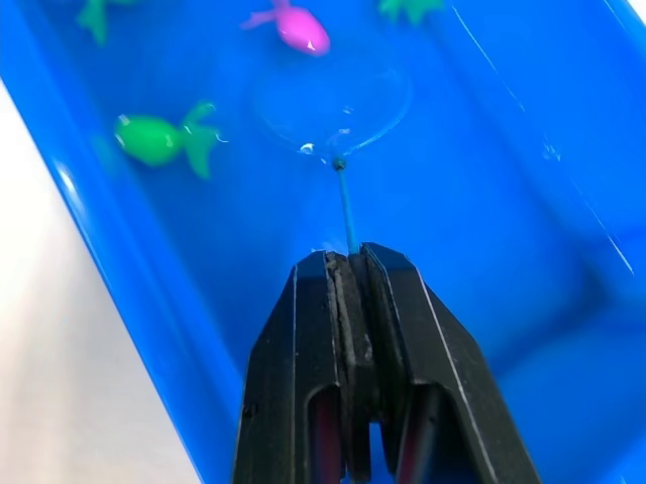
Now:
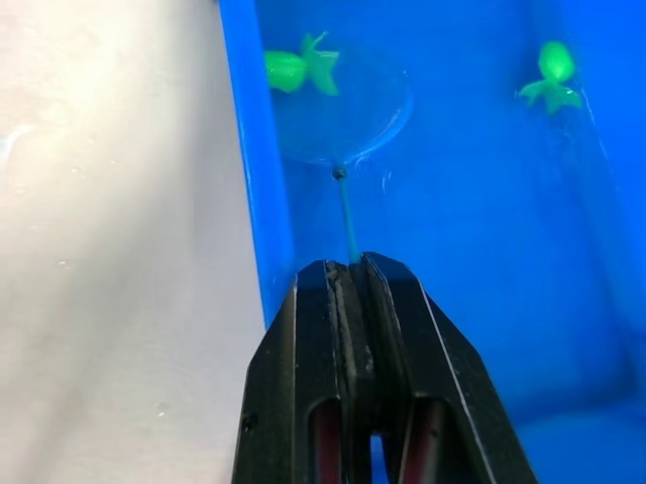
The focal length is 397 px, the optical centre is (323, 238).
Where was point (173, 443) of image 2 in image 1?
out of view
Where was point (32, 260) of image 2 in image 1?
out of view
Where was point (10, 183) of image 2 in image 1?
out of view
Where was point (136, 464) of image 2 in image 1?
out of view
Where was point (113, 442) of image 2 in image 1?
out of view
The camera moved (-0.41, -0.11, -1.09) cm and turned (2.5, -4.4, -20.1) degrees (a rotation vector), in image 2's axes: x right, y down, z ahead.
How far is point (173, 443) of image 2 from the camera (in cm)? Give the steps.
In image 1: out of view, so can't triangulate
Estimated depth ≈ 14.1 cm
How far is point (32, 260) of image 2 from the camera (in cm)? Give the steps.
In image 1: out of view, so can't triangulate
Estimated depth ≈ 15.1 cm
